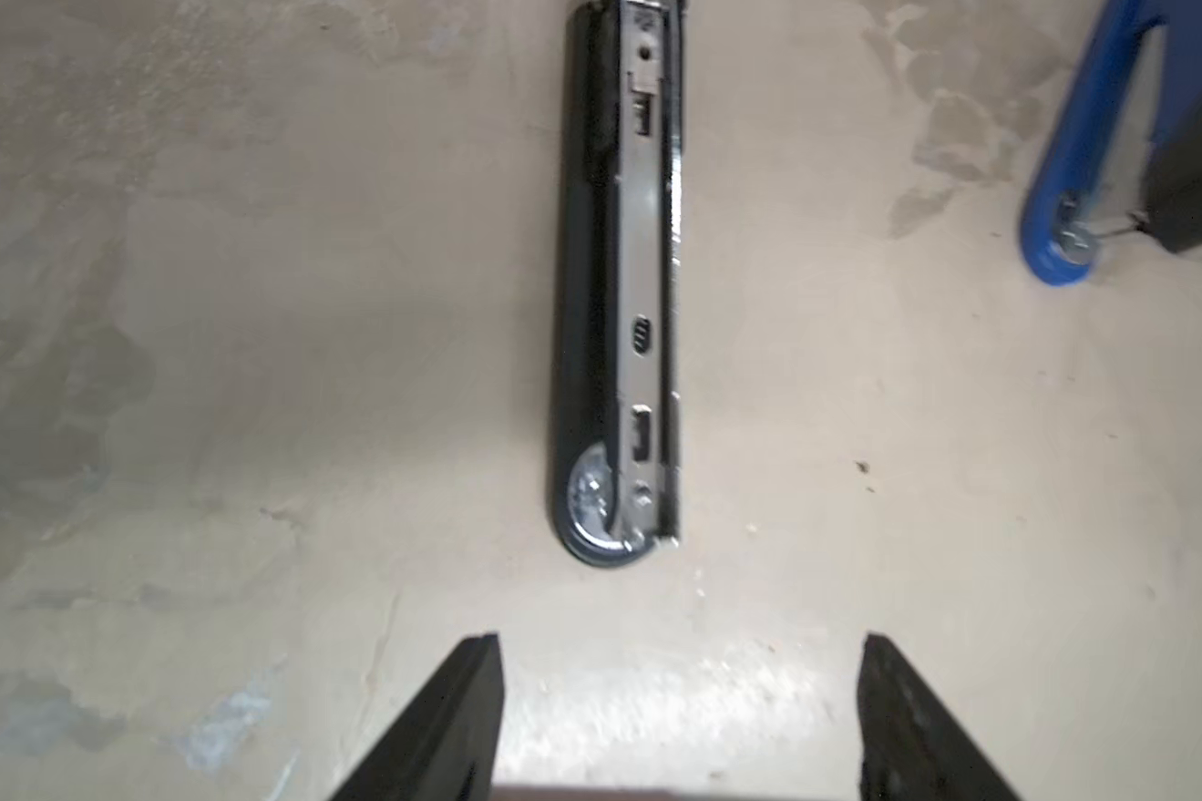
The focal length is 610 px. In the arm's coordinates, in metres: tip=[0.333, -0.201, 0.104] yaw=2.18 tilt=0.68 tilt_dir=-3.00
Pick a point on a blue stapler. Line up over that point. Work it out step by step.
Blue stapler: at (1192, 46)
Going straight down, the gripper lands at: (568, 555)
Offset right in the picture ~ 0.213 m
Offset up in the picture ~ 0.157 m
Picture right, in the arm's axes = (cos(yaw), sin(yaw)) = (cos(2.18), sin(2.18)) = (-0.572, 0.820)
Picture up, in the arm's axes = (-sin(yaw), cos(yaw)) = (-0.820, -0.572)
Move = offset right * picture right + offset up * picture up = 0.213 * (-0.572, 0.820) + 0.157 * (-0.820, -0.572) = (-0.251, 0.085) m
Target = tip + move = (0.333, -0.201) + (-0.251, 0.085) = (0.082, -0.116) m
Length of the move = sqrt((-0.251)**2 + 0.085**2) = 0.265 m
Lined up before moving (within 0.02 m)? 0.265 >= 0.02, so no
